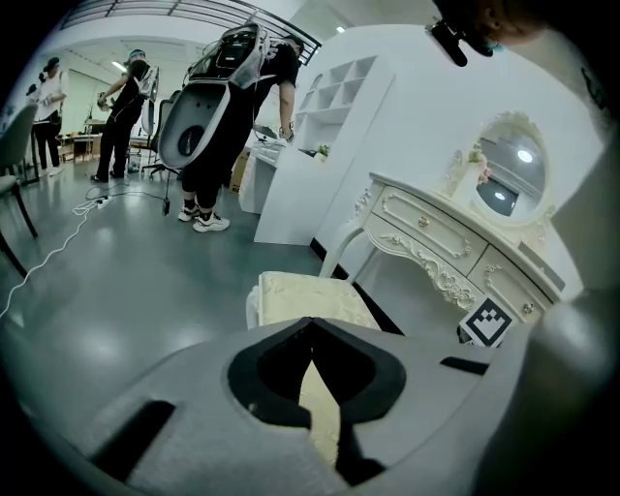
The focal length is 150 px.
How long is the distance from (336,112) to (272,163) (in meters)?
0.795

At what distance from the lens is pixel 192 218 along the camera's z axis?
1006 mm

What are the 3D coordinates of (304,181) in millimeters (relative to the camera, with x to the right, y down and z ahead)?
(-34, -480, 1046)

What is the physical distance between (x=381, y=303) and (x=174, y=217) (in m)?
1.704

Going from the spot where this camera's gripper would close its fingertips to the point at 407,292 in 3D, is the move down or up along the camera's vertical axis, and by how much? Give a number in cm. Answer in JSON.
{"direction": "down", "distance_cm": 23.8}

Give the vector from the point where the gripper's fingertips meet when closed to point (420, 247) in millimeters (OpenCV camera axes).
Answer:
(348, -46, 290)

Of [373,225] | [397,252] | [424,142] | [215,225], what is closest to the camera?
[397,252]

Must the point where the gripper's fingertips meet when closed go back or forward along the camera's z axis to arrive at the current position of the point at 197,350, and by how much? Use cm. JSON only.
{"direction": "back", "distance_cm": 5.7}

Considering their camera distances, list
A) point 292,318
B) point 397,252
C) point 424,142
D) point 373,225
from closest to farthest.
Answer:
point 292,318
point 397,252
point 373,225
point 424,142

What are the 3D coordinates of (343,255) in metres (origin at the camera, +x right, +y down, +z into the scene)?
(0.281, 0.082, 1.182)

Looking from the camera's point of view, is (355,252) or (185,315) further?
(355,252)

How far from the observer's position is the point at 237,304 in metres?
0.634

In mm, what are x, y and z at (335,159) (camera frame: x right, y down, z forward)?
(208, -678, 1044)

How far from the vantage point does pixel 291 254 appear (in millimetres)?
1215

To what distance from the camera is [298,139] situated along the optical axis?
1431mm

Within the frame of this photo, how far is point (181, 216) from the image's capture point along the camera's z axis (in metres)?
0.924

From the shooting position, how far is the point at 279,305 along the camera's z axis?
0.239m

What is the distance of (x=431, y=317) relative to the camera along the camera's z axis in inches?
25.91

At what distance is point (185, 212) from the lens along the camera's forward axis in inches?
37.12

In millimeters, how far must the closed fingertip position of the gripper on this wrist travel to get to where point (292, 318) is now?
138

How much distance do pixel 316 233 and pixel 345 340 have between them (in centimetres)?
137.9

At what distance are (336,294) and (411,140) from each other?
1.117m

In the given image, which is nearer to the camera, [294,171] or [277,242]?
[294,171]

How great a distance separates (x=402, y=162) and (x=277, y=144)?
2.837 feet

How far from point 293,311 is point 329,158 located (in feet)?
3.672

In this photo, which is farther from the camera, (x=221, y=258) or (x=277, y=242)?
(x=277, y=242)

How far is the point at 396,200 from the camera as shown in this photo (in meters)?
0.455
